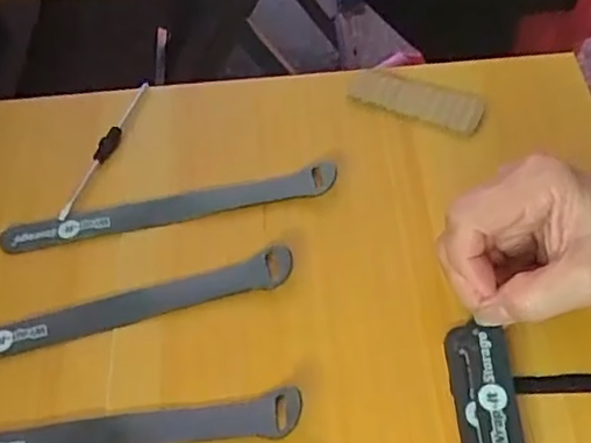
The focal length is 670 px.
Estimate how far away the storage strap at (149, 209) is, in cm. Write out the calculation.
Edges: (0, 244), (336, 175)
Real span parallel to the image plane ≈ 20.0 cm
Span in the image = √((336 − 0)² + (244 − 175)²) = 343 px
Distance = focal length × real span / span in the image = 670 × 20.0 / 343 = 39.1 cm
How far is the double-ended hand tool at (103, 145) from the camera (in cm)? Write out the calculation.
Edges: (149, 87), (59, 211)
Real span parallel to the image plane ≈ 9.6 cm
Span in the image = √((149 − 59)² + (211 − 87)²) = 153 px
Distance = focal length × real span / span in the image = 670 × 9.6 / 153 = 42.0 cm
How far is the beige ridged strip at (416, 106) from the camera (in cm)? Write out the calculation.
Edges: (352, 80), (482, 118)
Real span parallel to the image plane ≈ 8.7 cm
Span in the image = √((482 − 352)² + (118 − 80)²) = 135 px
Distance = focal length × real span / span in the image = 670 × 8.7 / 135 = 43.2 cm
